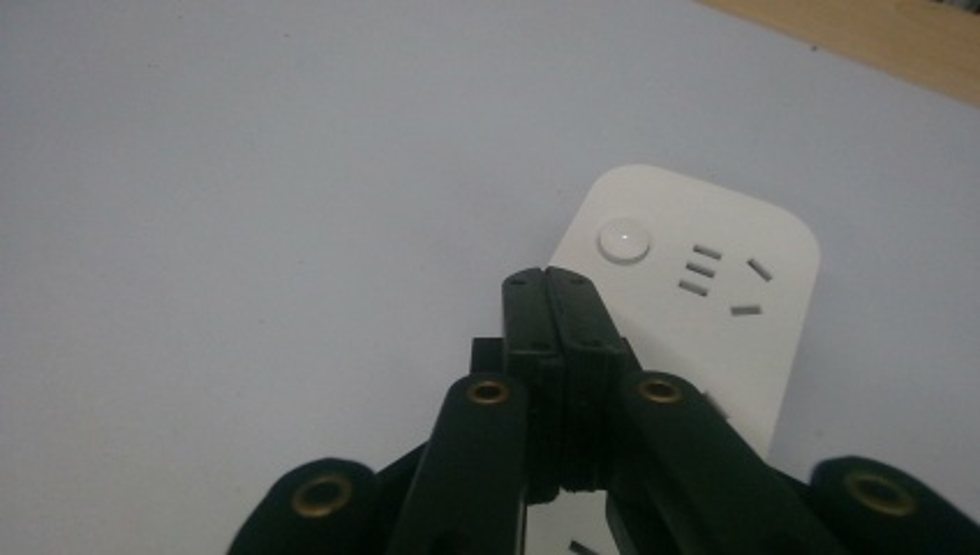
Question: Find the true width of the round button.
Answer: Approx. 1.4 centimetres.

